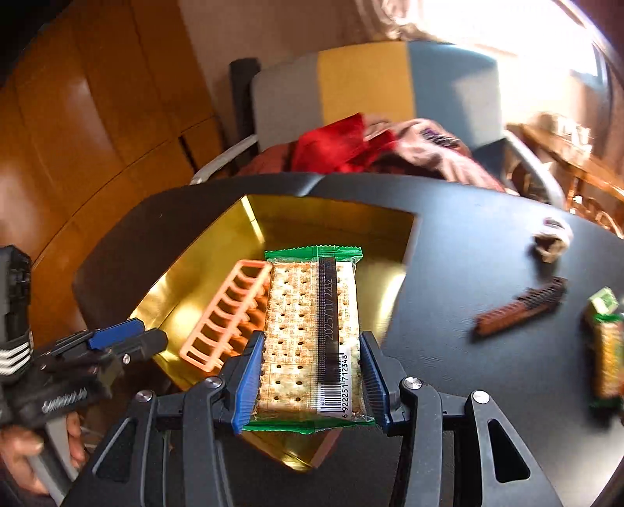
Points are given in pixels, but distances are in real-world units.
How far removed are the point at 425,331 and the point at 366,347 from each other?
0.144 metres

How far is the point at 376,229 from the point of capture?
296mm

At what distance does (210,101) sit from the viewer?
1.208 meters

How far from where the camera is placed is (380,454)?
14.8 cm

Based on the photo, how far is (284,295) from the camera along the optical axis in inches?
5.03

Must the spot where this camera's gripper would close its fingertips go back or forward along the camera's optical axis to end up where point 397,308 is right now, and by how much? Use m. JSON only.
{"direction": "forward", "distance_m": 0.110}

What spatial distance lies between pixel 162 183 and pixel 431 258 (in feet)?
4.471

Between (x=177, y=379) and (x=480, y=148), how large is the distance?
1.060 meters

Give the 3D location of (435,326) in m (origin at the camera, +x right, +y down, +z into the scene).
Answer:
(0.125, 0.054, 0.214)

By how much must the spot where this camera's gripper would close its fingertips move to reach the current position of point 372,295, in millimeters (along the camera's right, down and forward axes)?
(65, -12, 124)

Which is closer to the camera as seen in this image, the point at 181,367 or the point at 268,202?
the point at 181,367

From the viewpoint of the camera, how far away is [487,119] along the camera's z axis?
56.2 cm

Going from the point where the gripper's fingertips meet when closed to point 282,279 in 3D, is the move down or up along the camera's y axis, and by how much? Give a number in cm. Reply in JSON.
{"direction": "up", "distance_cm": 3.3}

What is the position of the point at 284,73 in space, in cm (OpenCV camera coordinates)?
(-11.8, -89.6, 79.4)

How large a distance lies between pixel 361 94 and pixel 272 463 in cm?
106.3

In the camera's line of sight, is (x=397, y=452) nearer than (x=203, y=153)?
Yes

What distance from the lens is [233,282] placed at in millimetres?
265

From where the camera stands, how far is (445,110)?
625 millimetres

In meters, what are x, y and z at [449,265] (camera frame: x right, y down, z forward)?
(0.170, -0.009, 0.260)

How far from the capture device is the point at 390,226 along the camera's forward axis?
281 mm

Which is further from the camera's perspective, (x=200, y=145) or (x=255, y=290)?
(x=200, y=145)

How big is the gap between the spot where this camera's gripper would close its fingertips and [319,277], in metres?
0.034

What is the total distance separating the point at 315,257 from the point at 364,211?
173 millimetres

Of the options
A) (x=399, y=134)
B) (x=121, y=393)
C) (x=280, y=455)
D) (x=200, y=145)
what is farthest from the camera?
(x=200, y=145)

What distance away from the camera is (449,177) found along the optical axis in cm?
44.1

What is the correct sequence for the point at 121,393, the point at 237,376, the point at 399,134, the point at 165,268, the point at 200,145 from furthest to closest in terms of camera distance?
the point at 200,145 > the point at 399,134 > the point at 165,268 > the point at 121,393 > the point at 237,376

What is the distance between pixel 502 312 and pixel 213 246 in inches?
15.04
